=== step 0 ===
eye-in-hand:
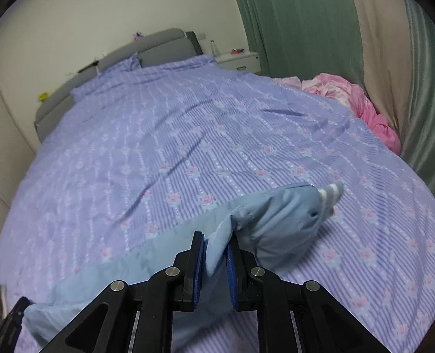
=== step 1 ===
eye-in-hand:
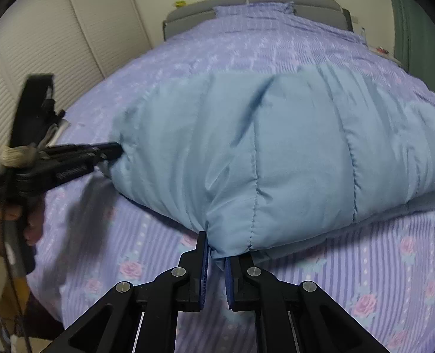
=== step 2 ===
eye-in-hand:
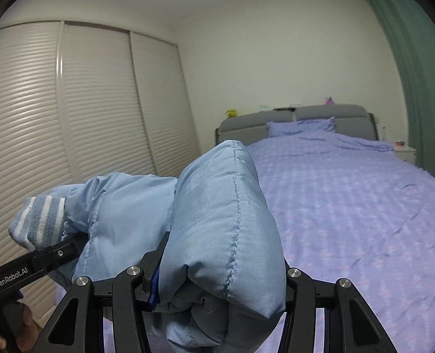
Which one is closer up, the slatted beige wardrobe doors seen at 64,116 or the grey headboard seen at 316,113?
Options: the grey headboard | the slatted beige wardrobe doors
the slatted beige wardrobe doors
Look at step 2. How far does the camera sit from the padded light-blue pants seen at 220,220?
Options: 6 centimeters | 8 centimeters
8 centimeters
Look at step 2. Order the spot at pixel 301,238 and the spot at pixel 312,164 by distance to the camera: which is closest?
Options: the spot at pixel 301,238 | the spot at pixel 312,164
the spot at pixel 301,238
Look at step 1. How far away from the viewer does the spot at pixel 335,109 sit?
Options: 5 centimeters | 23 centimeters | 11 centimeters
11 centimeters
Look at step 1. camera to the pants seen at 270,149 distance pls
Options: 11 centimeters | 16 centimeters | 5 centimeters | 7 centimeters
11 centimeters
